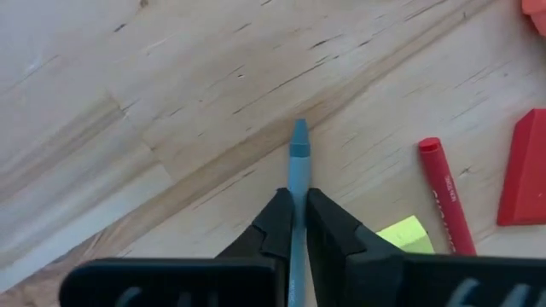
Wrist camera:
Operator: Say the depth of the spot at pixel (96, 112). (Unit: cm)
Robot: Approx. 9.4 cm
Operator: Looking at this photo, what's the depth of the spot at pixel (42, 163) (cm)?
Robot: Approx. 9.8 cm
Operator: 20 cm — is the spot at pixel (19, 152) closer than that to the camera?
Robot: Yes
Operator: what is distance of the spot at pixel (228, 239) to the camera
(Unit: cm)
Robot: Approx. 10.7 cm
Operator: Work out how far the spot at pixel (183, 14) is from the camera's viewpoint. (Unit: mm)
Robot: Approx. 87 mm
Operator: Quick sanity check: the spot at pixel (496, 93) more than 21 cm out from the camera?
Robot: No
